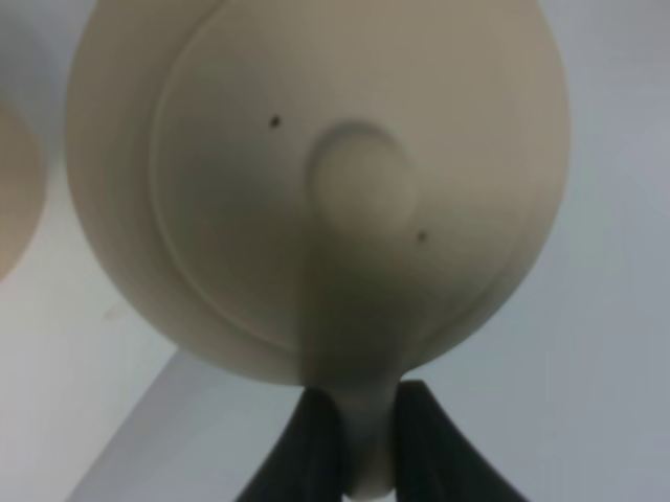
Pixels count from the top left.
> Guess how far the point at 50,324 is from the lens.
26.6 cm.
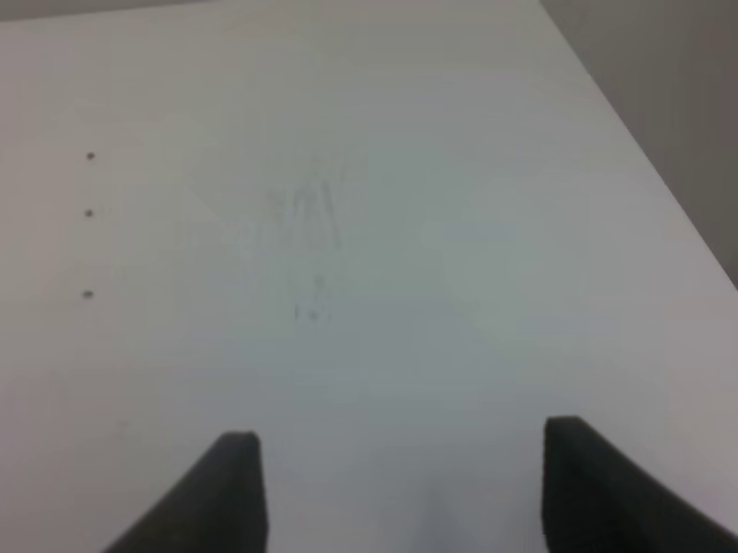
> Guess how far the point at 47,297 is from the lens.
42.4 cm.
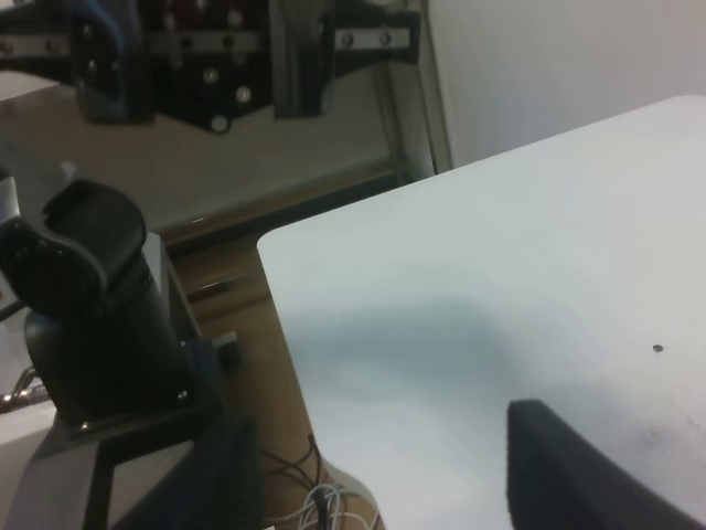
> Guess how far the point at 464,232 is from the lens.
70.0 cm.
